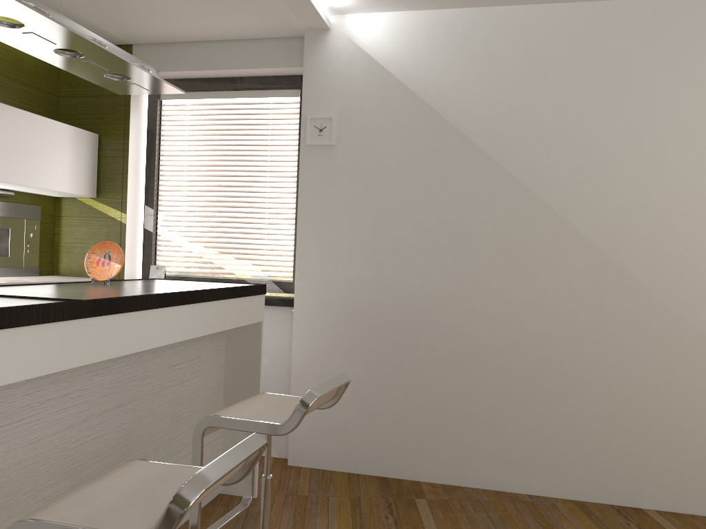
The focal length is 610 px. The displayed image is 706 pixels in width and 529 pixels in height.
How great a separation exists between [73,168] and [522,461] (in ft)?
10.8

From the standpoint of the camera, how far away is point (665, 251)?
3274 mm

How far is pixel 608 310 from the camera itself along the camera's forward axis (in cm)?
334

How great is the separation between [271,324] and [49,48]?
2160 millimetres

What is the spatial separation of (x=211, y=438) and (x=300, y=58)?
2.34 metres

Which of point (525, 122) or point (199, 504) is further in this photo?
point (525, 122)

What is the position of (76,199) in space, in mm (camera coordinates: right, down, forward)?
(-1906, -450, 4220)

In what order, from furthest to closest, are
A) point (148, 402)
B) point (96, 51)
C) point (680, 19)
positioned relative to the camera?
point (680, 19) > point (148, 402) > point (96, 51)

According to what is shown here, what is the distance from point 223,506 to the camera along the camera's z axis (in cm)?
311

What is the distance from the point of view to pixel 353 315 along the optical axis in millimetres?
3663

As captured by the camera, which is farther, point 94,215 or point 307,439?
point 94,215

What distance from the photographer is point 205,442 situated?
308 cm

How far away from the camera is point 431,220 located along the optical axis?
140 inches

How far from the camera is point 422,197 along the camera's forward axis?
3.57 m

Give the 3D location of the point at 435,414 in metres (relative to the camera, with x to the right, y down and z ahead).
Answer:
(0.48, 0.87, 3.55)

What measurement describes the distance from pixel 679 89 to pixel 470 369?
1.89 m

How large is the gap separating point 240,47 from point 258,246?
130cm

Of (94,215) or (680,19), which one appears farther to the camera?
(94,215)

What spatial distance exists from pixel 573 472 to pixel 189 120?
10.8 ft

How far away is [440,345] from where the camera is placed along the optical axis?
355 centimetres

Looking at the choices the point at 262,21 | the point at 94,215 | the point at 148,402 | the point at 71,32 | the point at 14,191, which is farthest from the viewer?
the point at 94,215

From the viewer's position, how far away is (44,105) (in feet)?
13.5

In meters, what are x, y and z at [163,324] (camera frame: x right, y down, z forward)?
(-0.70, 0.22, 2.25)
